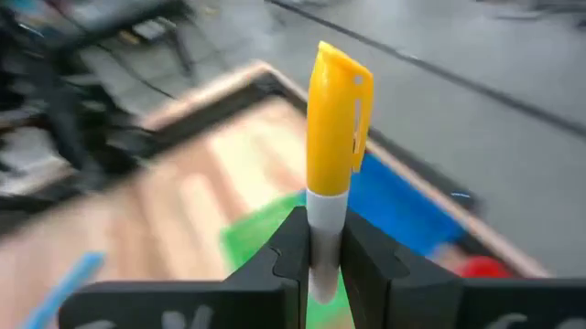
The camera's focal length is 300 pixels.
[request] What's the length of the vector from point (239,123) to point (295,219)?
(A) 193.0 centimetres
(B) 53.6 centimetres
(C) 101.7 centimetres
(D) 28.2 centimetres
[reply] B
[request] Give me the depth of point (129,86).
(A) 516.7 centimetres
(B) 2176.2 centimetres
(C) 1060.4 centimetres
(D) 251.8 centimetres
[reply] D
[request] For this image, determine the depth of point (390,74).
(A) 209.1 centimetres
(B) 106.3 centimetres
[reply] A
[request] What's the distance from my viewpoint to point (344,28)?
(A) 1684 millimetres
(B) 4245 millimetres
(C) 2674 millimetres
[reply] C
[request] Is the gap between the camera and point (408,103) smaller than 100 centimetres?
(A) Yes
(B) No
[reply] B
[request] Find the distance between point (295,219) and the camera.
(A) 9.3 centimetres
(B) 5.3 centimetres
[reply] A
